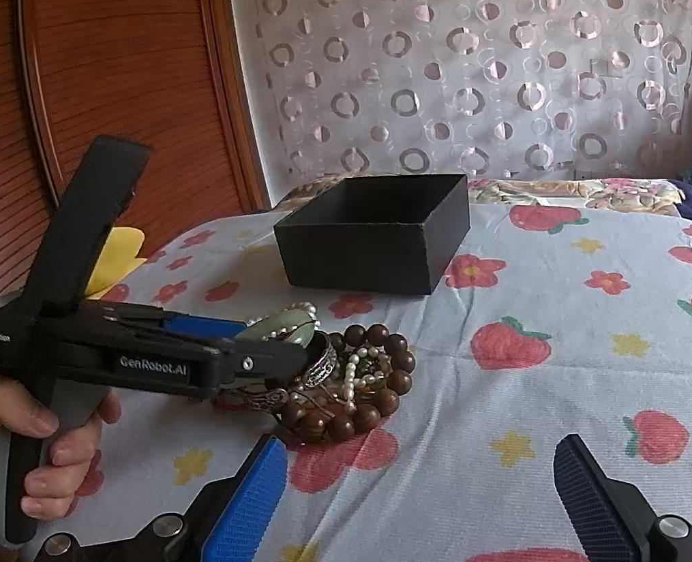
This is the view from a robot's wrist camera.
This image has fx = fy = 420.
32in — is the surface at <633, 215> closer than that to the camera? Yes
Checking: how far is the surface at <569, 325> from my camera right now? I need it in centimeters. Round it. The camera is 24cm from the surface at <569, 325>.
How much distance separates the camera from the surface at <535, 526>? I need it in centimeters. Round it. It's 13cm away.
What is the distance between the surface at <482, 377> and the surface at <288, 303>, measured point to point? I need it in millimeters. About 175mm apart.
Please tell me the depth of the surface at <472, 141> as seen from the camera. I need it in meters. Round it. Roughly 2.00m from the viewpoint.
